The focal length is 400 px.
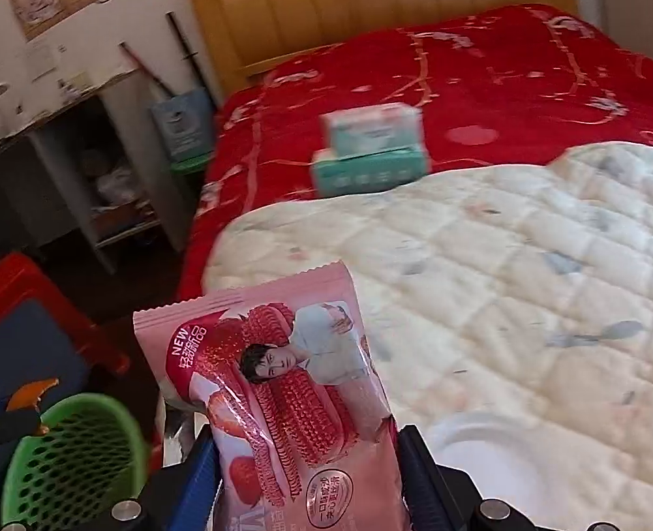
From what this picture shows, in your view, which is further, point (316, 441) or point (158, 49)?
point (158, 49)

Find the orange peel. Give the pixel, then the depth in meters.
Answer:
[33, 394], 0.201 meters

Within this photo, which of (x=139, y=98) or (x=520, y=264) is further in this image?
(x=139, y=98)

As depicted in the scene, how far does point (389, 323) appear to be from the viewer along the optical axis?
0.318 m

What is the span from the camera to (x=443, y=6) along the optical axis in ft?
4.693

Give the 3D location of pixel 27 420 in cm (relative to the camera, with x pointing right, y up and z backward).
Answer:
(-18.2, -8.6, -18.0)

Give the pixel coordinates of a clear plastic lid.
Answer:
[490, 457]

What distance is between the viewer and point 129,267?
159.6 cm

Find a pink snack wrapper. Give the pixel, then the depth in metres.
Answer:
(300,445), 0.095 metres

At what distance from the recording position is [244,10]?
1386 millimetres

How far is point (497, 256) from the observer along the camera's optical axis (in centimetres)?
37.0

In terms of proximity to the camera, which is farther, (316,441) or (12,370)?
(12,370)

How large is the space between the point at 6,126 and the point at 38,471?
1932 mm

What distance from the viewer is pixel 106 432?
18.19 inches

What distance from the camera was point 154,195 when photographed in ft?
4.850

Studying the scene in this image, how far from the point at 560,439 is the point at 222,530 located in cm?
23.2

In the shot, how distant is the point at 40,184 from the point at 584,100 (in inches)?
93.87

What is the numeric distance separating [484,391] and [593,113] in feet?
2.627

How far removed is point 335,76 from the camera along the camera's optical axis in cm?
117.8

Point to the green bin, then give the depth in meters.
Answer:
[72, 464], 0.453 meters

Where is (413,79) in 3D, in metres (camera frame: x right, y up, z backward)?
(0.247, 0.533, -1.036)
